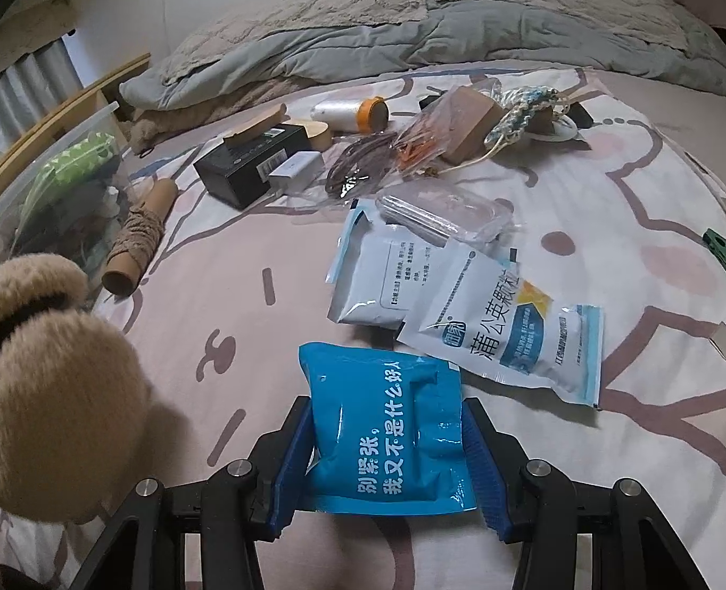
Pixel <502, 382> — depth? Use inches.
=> The estimated depth of pixel <502, 382> from the camera is 5.1 in.
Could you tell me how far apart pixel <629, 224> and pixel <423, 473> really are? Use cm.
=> The real-world distance between pixel <629, 224> and pixel <423, 473> is approximately 21.5 cm.
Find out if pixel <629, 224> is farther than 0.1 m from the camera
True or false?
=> true
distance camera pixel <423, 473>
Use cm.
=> Pixel <423, 473> is at a depth of 9.5 cm.
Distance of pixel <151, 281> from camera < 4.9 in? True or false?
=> false
